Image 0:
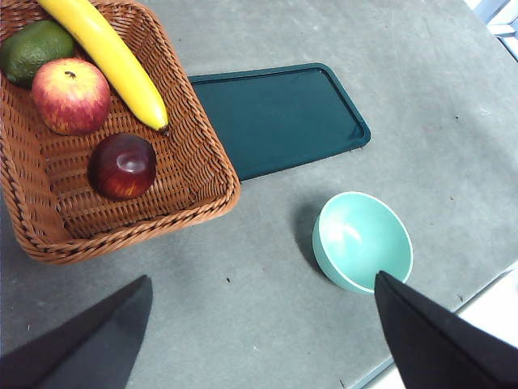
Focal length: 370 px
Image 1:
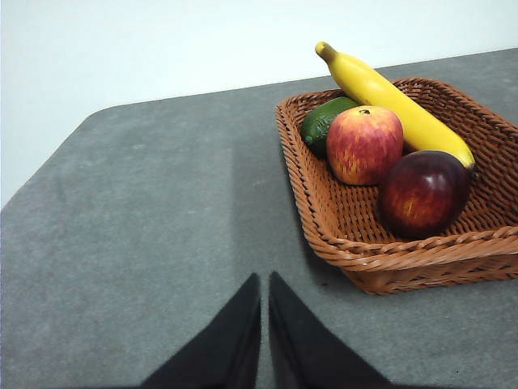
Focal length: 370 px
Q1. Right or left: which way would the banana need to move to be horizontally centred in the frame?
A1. left

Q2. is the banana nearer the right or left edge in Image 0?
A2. left

